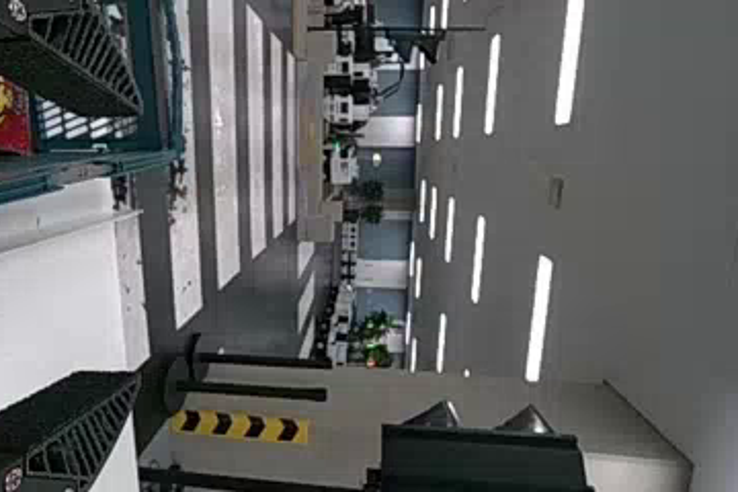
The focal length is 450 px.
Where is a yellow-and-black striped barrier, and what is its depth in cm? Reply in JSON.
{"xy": [199, 423], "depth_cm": 250.7}
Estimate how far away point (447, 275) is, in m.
8.413
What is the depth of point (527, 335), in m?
4.333
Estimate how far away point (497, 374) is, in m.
5.234
